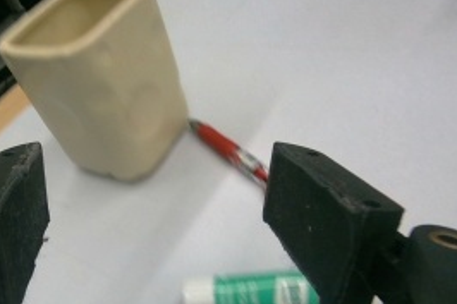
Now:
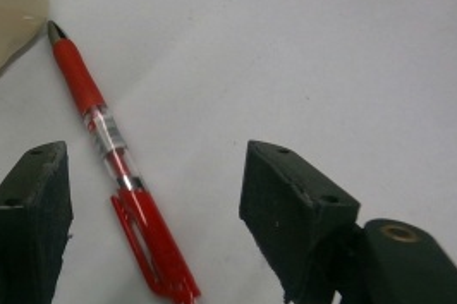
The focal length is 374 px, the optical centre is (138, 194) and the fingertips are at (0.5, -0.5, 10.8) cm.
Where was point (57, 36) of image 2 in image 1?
[197, 126]
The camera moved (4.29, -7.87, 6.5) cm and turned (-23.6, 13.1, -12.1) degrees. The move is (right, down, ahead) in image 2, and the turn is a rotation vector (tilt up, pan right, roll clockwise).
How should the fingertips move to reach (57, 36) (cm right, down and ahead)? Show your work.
In image 1: (197, 126)
Lens distortion: small
With the camera's turn undone = (197, 126) rotated by (23.6, -13.1, 12.1) degrees = (146, -46)
Shift in x = 146 - 57 = 89 px
Pixels from centre = 146 - 138 = 8 px
Depth = (focal length * move right - pixels from centre * move ahead) / shift = (374 * 4.29 - 8 * 6.5) / 89 = (1604.46 - 52) / 89 = 1552.46 / 89 = 17.4 cm
Right of the camera = (x - centre x) * depth / focal length = (57 - 138) * 17.4 / 374 = -3.8 cm
Down from the camera = (y - centre y) * depth / focal length = (36 - 194) * 17.4 / 374 = -7.4 cm
From the fingertips = (right, down, depth) - fingertips = (-3.8, -7.4, 17.4) - (0.5, -0.5, 10.8) = (-4.3, -6.9, 6.6) cm
Would the fingertips close on that exact spot? no
